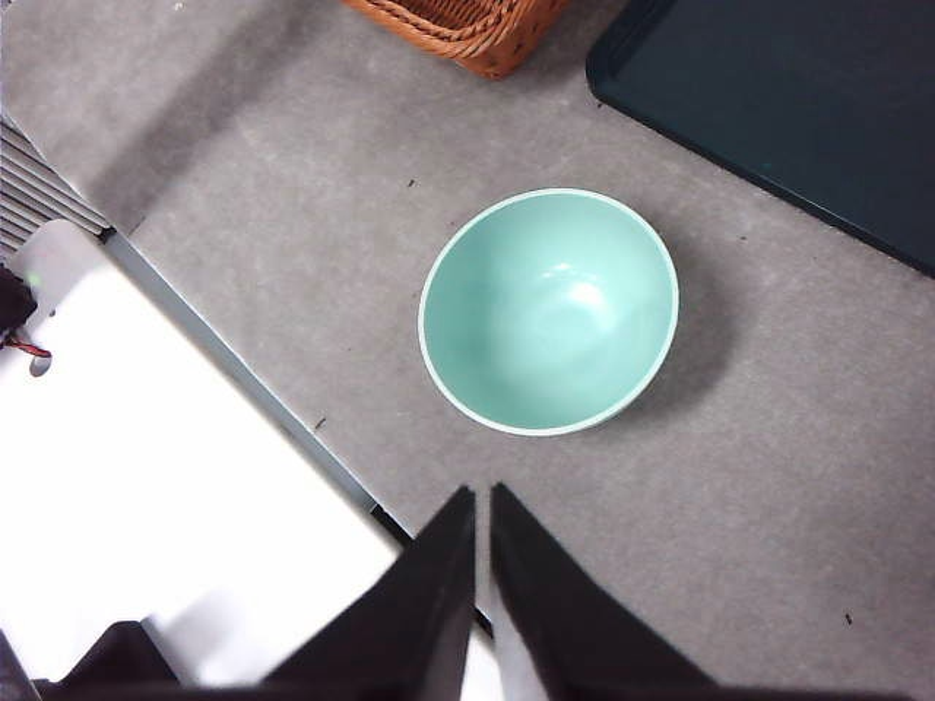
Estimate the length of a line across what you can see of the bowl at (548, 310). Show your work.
Physical size ≈ 12.4 cm
Opposite edges: (420, 312), (678, 312)
Size in pixels = 678 - 420 = 258 px
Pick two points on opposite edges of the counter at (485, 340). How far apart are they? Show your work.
Physical size ≈ 25.2 cm
Opposite edges: (362, 479), (666, 140)
Size in pixels = sqrt((666 - 362)^2 + (479 - 140)^2) = 455 px
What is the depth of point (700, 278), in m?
0.338
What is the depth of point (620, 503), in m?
0.314
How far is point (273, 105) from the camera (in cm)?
47.2
